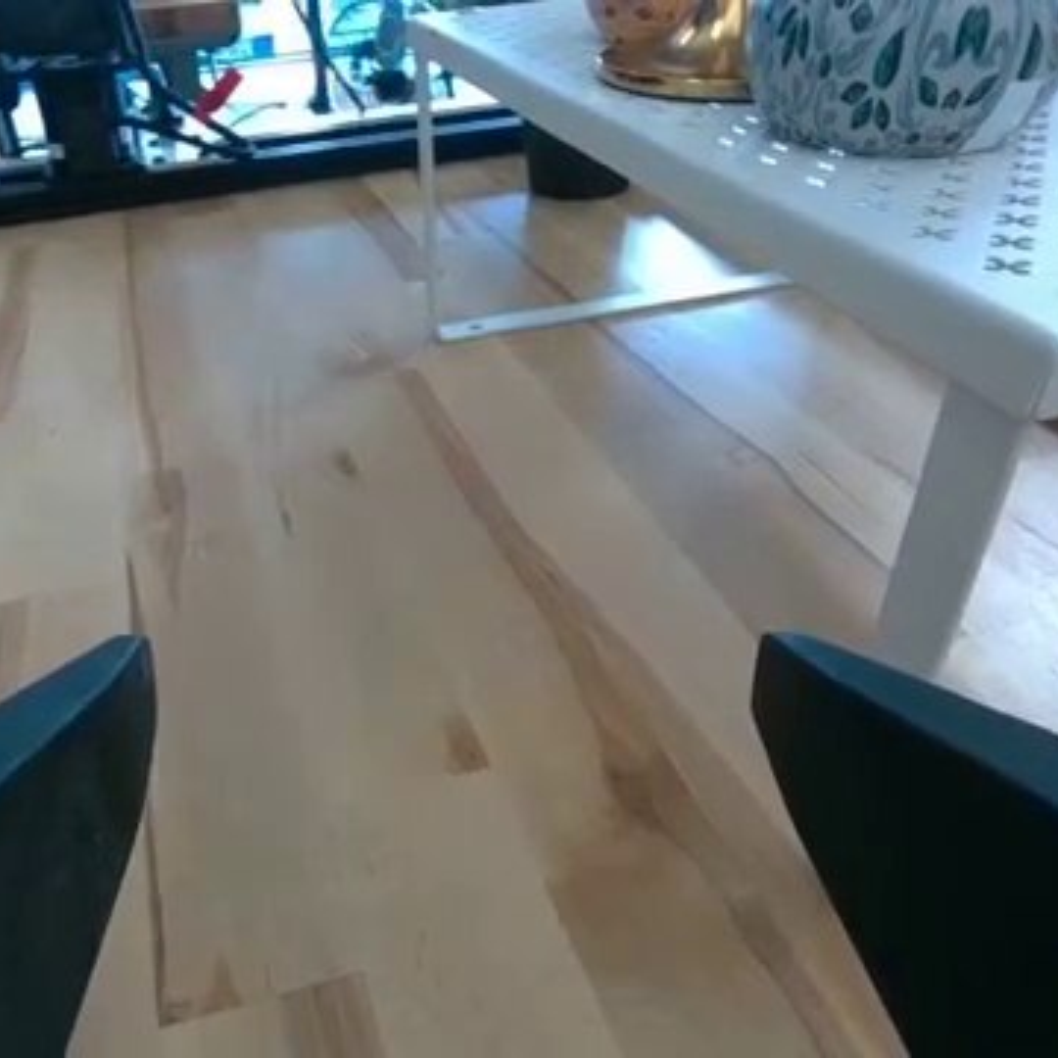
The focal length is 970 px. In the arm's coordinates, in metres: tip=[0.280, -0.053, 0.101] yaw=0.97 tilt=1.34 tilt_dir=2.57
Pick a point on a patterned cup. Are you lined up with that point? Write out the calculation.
Patterned cup: at (897, 60)
Where the gripper would land, going straight down: below the image
Error right in the image ≈ 0.088 m
Error up in the image ≈ 0.116 m
Image right, in the arm's axes = (cos(yaw), sin(yaw)) = (cos(0.97), sin(0.97)) = (0.565, 0.825)
Image up, in the arm's axes = (-sin(yaw), cos(yaw)) = (-0.825, 0.565)
Move = error right × image right + error up × image up = 0.088 × (0.565, 0.825) + 0.116 × (-0.825, 0.565) = (-0.046, 0.138) m
Goal = tip + move = (0.280, -0.053) + (-0.046, 0.138) = (0.234, 0.085) m
Distance to move = √((-0.046)² + 0.138²) = 0.145 m
Lined up (within 0.02 m)? 0.145 ≥ 0.02, so no
